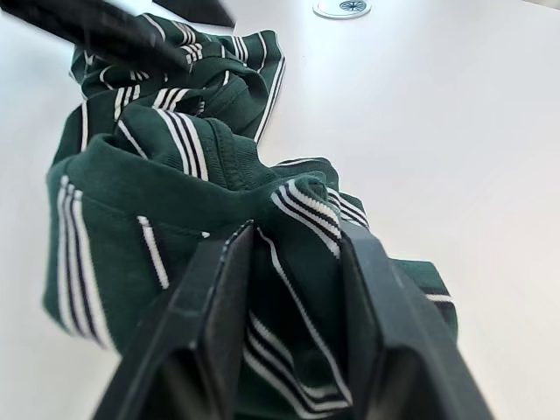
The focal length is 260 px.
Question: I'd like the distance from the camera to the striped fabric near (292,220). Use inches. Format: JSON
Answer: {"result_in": 3.5}

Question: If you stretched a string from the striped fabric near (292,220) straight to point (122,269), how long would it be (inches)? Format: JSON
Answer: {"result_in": 2.5}

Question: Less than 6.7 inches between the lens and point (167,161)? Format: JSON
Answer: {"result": true}

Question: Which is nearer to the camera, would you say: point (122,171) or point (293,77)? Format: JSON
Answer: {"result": "point (122,171)"}

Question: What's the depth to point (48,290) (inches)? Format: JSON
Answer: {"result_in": 3.7}

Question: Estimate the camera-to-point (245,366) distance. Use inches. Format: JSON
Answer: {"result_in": 3.3}

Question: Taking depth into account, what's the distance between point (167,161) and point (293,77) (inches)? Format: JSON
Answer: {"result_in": 5.8}

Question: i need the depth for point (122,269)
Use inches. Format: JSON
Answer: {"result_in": 3.7}

